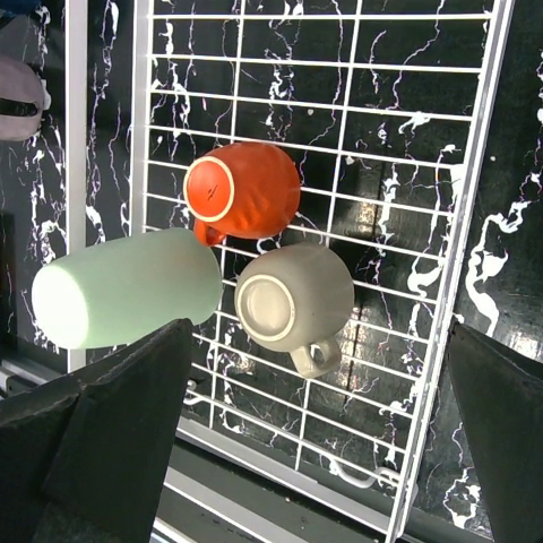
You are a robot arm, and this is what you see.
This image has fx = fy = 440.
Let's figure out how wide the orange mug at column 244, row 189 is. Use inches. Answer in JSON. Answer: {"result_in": 2.8}
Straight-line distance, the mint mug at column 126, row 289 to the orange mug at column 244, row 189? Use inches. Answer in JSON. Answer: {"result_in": 3.8}
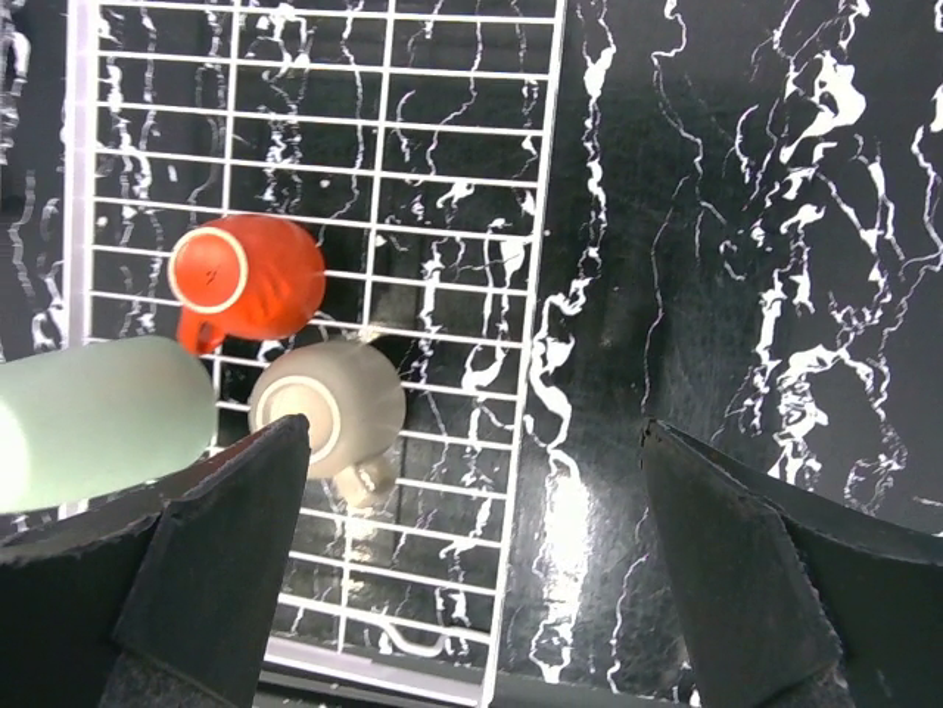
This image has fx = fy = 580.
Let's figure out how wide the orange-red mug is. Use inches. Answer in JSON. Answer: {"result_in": 2.8}
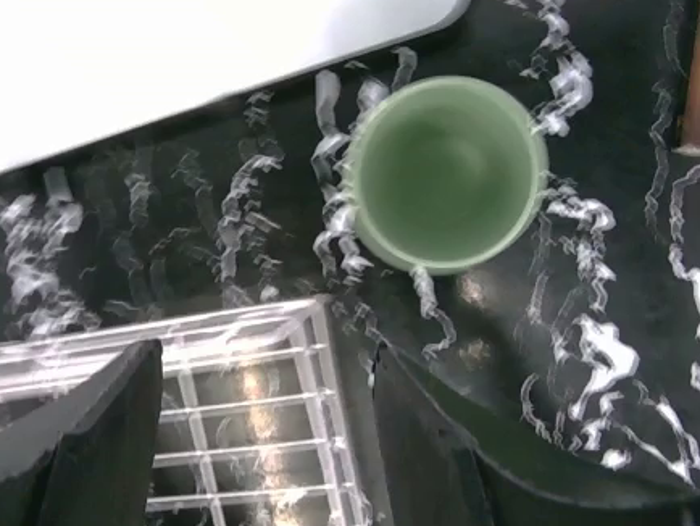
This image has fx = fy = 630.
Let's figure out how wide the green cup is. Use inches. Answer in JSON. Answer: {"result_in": 3.2}
